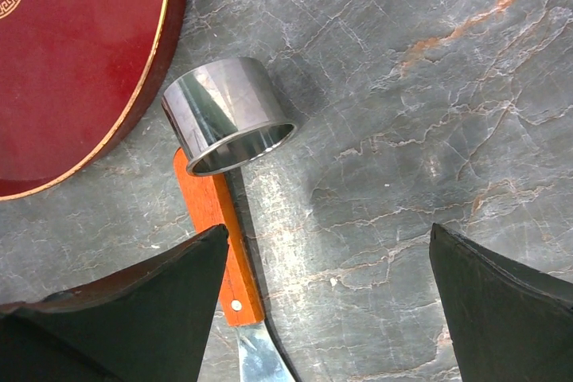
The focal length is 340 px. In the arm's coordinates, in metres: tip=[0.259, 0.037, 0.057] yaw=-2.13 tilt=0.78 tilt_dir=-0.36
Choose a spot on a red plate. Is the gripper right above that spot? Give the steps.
Red plate: pixel (85, 51)
Going straight down, the gripper lands at: (346, 210)
Offset right in the picture ≈ -0.166 m
Offset up in the picture ≈ 0.097 m
Picture right, in the arm's axes = (cos(yaw), sin(yaw)) = (cos(-2.13), sin(-2.13)) = (-0.531, -0.848)
Picture up, in the arm's axes = (-sin(yaw), cos(yaw)) = (0.848, -0.531)
Move = offset right × picture right + offset up × picture up = -0.166 × (-0.531, -0.848) + 0.097 × (0.848, -0.531) = (0.170, 0.089) m
Goal = tip + move = (0.259, 0.037) + (0.170, 0.089) = (0.429, 0.126) m
Length of the move = √(0.170² + 0.089²) = 0.192 m
Lined up (within 0.02 m)? 0.192 ≥ 0.02, so no
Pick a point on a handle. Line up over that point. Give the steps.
Handle: pixel (207, 196)
Going straight down, the gripper lands at: (346, 210)
Offset right in the picture ≈ -0.077 m
Offset up in the picture ≈ 0.008 m
Picture right, in the arm's axes = (cos(yaw), sin(yaw)) = (cos(-2.13), sin(-2.13)) = (-0.531, -0.848)
Picture up, in the arm's axes = (-sin(yaw), cos(yaw)) = (0.848, -0.531)
Move = offset right × picture right + offset up × picture up = -0.077 × (-0.531, -0.848) + 0.008 × (0.848, -0.531) = (0.048, 0.061) m
Goal = tip + move = (0.259, 0.037) + (0.048, 0.061) = (0.307, 0.098) m
Length of the move = √(0.048² + 0.061²) = 0.078 m
Lined up to begin with (within 0.02 m)? 0.078 ≥ 0.02, so no
